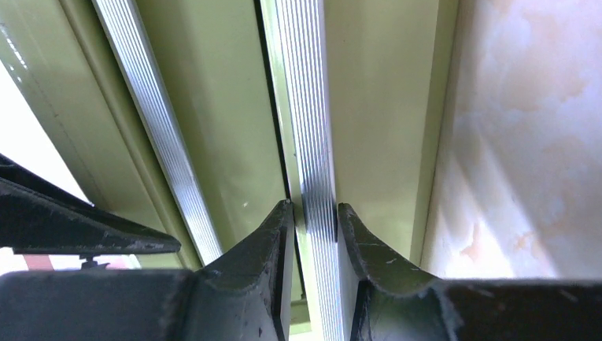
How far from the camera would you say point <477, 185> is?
5 in
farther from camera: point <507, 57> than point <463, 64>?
No
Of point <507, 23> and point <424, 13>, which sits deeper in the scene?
Point <424, 13>
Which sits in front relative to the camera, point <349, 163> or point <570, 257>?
Point <570, 257>
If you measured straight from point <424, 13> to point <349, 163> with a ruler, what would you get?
3 in
